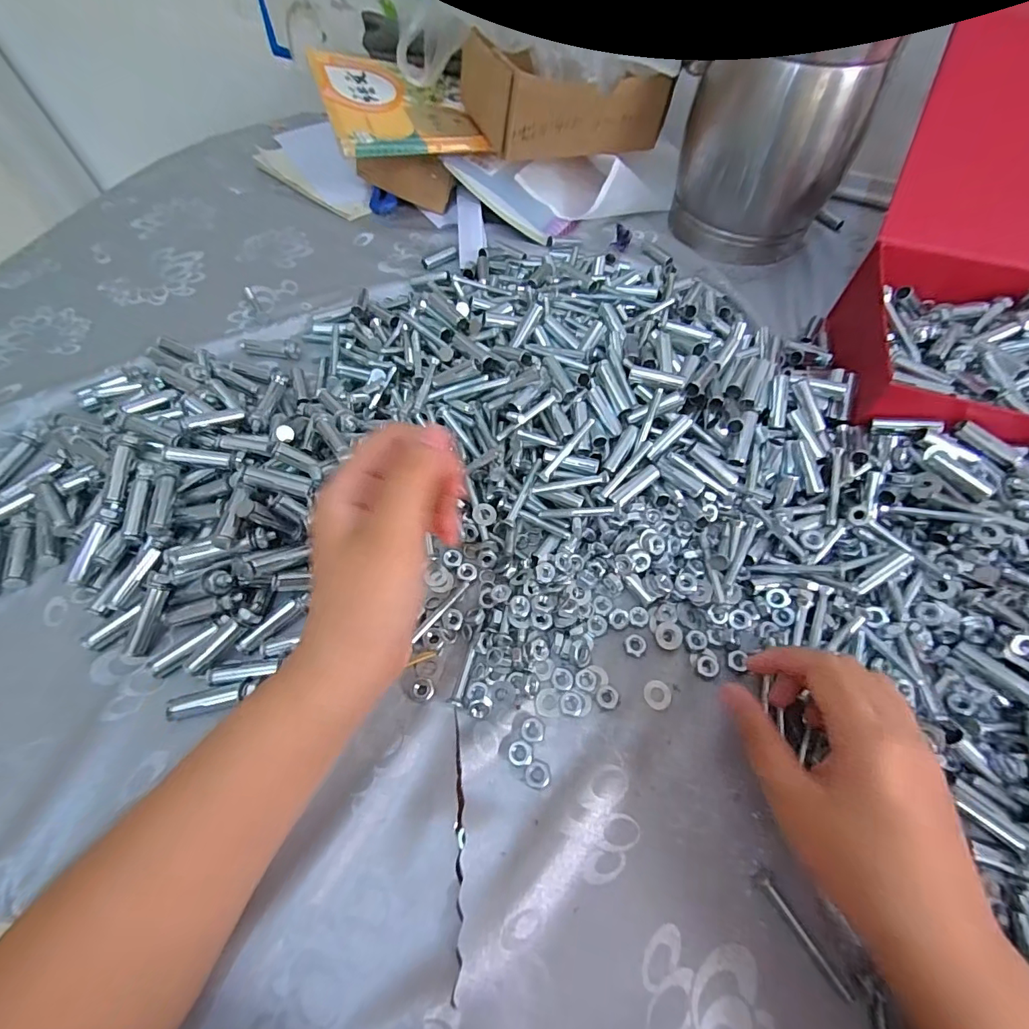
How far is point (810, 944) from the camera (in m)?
0.228
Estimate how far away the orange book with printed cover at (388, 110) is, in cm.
51.3
